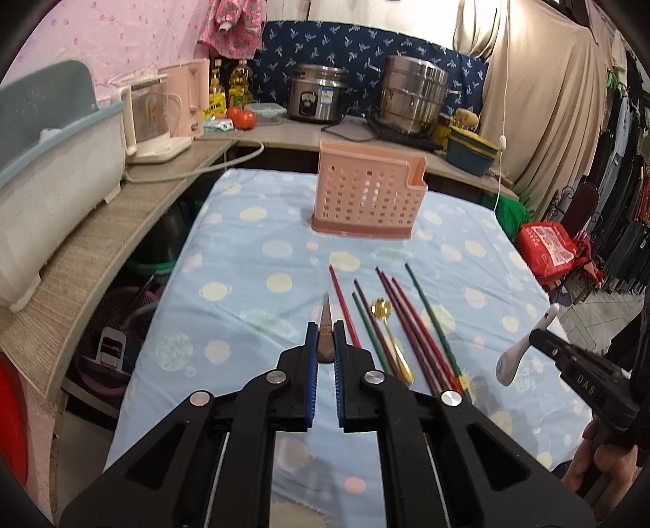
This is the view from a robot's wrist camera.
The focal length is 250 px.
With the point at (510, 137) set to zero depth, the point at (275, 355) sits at -670 millimeters.
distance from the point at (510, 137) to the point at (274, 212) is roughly 1304 millimeters
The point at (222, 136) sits 622 millimeters from the camera.
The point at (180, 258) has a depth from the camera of 365 millimeters.
